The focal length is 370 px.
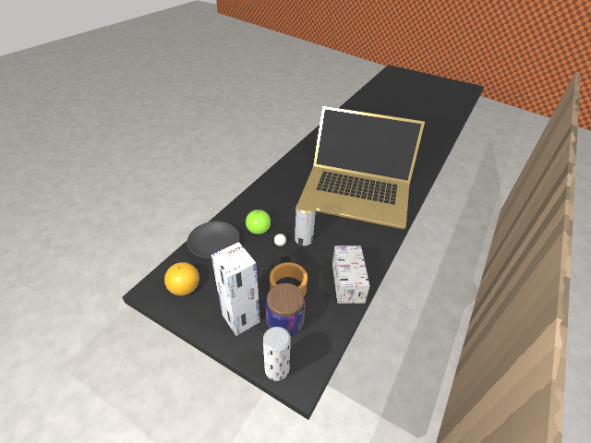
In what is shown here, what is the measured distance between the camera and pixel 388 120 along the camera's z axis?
1.244 meters

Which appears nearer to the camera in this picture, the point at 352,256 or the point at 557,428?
the point at 557,428

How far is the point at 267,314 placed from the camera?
834 millimetres

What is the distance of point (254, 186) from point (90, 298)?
1082 millimetres

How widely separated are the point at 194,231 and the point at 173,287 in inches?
8.72

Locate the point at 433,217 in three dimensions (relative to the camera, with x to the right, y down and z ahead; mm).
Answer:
(842, -25, 2255)

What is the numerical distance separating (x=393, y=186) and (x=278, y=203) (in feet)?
1.322

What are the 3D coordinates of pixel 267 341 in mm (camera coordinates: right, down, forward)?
(-54, 228, 703)

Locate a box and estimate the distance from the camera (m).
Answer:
(236,287), 0.745 m

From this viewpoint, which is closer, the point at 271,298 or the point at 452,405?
the point at 271,298

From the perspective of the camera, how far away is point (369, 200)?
1212 millimetres

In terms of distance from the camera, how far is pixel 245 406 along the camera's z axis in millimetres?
1420

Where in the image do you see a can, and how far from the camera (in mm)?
(276, 353), 696 mm

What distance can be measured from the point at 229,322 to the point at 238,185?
1658 mm

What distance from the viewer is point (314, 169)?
1.333 meters

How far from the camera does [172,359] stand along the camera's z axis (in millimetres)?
1548

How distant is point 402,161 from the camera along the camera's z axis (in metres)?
1.272

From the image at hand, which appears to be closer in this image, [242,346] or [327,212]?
[242,346]

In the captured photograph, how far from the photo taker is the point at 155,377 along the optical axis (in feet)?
4.897

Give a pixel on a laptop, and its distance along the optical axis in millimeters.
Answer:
[364, 166], 1305 millimeters
